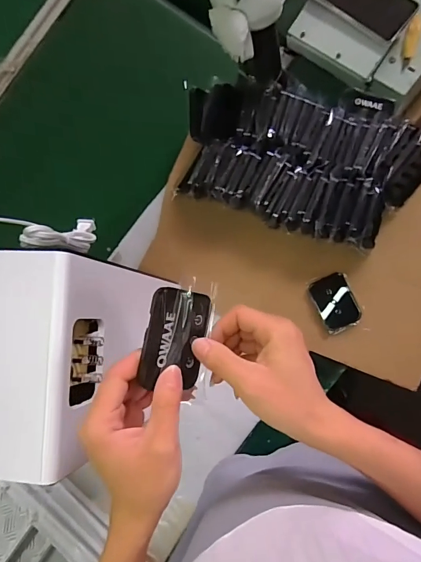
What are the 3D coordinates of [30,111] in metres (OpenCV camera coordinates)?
(-0.382, -0.360, 0.871)

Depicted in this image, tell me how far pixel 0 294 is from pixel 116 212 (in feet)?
2.126

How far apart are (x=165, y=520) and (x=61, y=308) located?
1.571ft

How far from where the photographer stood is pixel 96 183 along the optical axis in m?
1.003

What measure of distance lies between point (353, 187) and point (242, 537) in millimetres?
479

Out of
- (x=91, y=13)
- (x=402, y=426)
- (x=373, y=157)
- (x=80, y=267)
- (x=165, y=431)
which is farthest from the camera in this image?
(x=402, y=426)

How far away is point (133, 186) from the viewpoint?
3.404 feet

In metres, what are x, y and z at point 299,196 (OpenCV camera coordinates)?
(0.136, -0.128, 0.589)

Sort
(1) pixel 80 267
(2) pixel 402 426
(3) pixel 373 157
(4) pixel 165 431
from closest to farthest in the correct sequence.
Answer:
(4) pixel 165 431 → (1) pixel 80 267 → (3) pixel 373 157 → (2) pixel 402 426

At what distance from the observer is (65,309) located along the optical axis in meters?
0.346

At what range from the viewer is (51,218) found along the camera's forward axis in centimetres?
96.5

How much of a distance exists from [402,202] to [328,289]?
17.6cm

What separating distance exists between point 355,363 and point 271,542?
38.8 cm

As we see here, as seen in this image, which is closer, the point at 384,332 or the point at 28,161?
the point at 384,332

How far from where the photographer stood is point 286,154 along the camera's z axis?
1.966 feet

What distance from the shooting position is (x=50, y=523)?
0.603 metres

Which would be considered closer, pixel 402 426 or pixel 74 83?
pixel 74 83

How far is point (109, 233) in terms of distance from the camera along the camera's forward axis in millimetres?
1041

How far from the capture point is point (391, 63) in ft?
2.088

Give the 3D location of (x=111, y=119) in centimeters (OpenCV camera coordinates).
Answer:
(-23.5, -38.4, 96.1)

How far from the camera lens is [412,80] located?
0.627m

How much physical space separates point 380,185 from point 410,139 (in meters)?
0.077

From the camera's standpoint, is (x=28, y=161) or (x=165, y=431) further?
(x=28, y=161)
